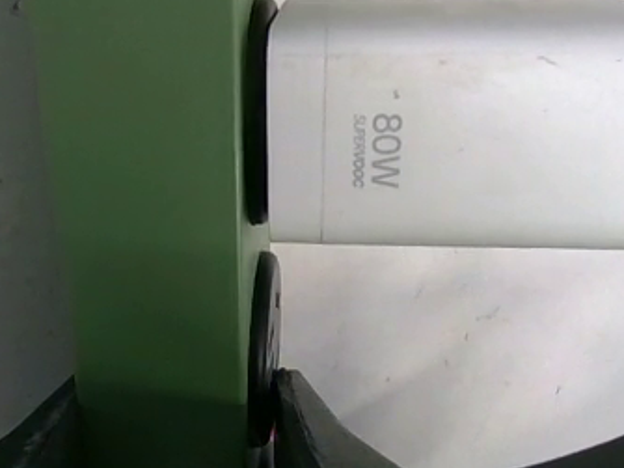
Can you tell me which is farther away, point x=267, y=461 or point x=481, y=191?
A) point x=481, y=191
B) point x=267, y=461
B) point x=267, y=461

the camera and point x=274, y=30 more than 16 cm apart?
A) Yes
B) No
B) No

I'd like the distance from the camera to point x=136, y=370.
A) 11.3 cm
B) 23.6 cm
A) 11.3 cm

